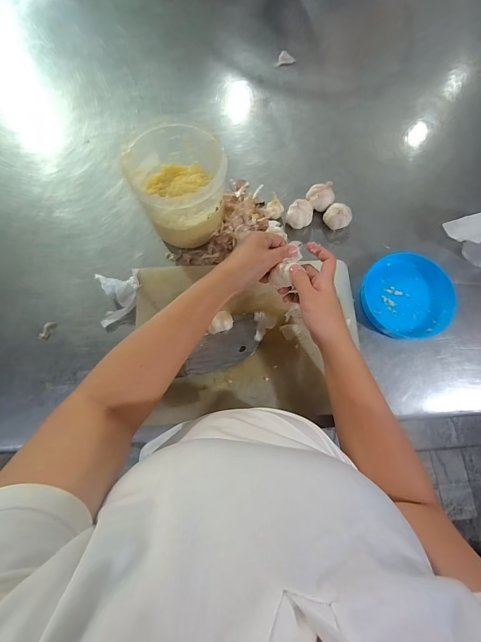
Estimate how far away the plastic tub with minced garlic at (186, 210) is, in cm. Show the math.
Edges: (176, 122), (177, 248)
Physical span ≈ 19.5 cm
Span in the image = sqrt((177 - 176)^2 + (248 - 122)^2) = 126 px
Focal length ≈ 290 px
Depth = focal length * physical span / span in the image = 290 * 19.5 / 126 = 44.9 cm
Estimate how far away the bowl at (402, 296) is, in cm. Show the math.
Edges: (359, 297), (457, 297)
Physical span ≈ 15.9 cm
Span in the image = 457 - 359 = 98 px
Depth = focal length * physical span / span in the image = 290 * 15.9 / 98 = 47.1 cm
